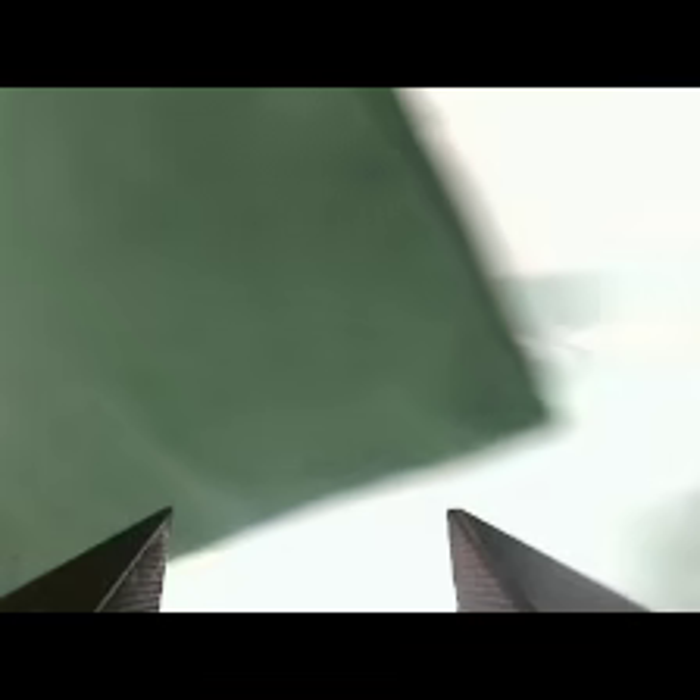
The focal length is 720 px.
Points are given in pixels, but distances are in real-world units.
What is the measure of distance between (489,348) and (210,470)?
134mm

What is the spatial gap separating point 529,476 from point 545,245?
0.07 m

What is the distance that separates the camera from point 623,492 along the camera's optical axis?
200mm

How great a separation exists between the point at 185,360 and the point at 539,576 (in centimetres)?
16.5

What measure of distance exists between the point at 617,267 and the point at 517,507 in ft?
0.26

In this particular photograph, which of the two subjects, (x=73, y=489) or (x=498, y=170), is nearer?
(x=498, y=170)

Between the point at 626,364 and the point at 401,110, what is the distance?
8.9 centimetres

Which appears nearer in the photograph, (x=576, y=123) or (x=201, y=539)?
(x=576, y=123)

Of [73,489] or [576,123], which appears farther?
[73,489]

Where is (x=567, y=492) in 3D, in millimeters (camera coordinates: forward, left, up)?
(209, -77, -30)

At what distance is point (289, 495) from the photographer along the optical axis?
0.898 feet

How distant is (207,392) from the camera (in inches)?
10.82

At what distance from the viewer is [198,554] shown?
32.2 centimetres

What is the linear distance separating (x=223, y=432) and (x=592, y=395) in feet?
0.46

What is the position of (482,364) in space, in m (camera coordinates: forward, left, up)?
(0.208, -0.052, 0.007)

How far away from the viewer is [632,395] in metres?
0.19

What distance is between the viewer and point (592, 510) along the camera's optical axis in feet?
0.68

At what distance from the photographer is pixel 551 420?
0.20 meters

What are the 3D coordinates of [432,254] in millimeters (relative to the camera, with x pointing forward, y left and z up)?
(203, -37, 38)

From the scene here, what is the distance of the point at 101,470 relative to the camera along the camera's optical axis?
0.34 meters

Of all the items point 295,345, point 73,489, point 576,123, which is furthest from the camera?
point 73,489

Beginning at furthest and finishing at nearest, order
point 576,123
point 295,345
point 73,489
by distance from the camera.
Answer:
point 73,489 > point 295,345 > point 576,123

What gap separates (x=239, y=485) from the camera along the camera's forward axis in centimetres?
28.8
